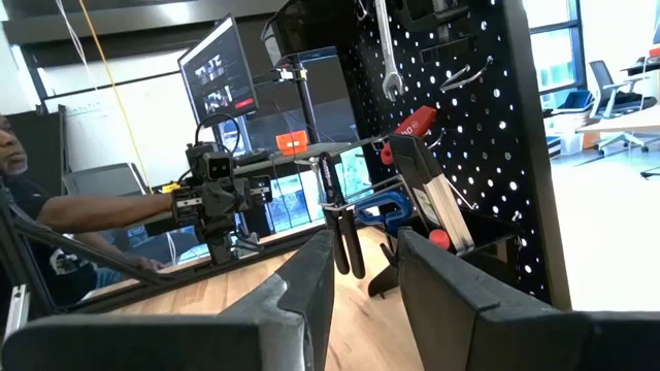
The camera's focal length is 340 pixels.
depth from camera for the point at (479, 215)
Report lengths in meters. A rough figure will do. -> Looks like 0.28m.
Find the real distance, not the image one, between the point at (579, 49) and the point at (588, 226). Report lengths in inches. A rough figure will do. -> It comes to 190in.
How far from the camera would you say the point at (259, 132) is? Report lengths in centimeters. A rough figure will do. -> I'd estimate 284cm.
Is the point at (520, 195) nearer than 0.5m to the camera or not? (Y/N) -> Y
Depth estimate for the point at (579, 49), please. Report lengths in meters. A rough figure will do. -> Somewhere near 4.18m.
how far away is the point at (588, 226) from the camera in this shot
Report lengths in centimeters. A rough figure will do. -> Estimated at 57cm.
